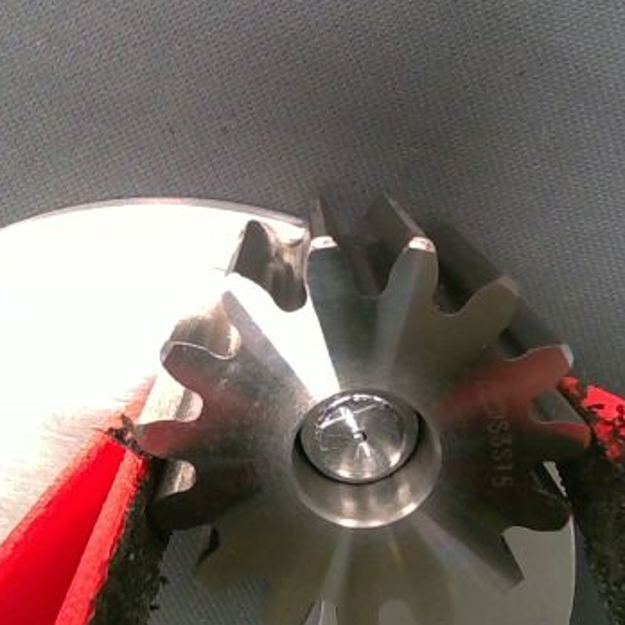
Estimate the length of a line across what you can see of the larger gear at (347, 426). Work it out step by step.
Physical size ≈ 4.2 cm
Edge pixels: (193, 319), (501, 533)
Apparent size = √((501 − 193)² + (533 − 319)²) = 375 px
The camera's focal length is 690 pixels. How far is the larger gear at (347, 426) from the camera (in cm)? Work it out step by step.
Distance = focal length × physical size / apparent size = 690 × 4.2 / 375 = 7.7 cm
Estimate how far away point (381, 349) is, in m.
0.071
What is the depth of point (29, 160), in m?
0.104
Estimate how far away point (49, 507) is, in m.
0.070
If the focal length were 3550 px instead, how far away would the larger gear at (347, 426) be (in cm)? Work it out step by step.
Distance = focal length × physical size / apparent size = 3550 × 4.2 / 375 = 39.8 cm
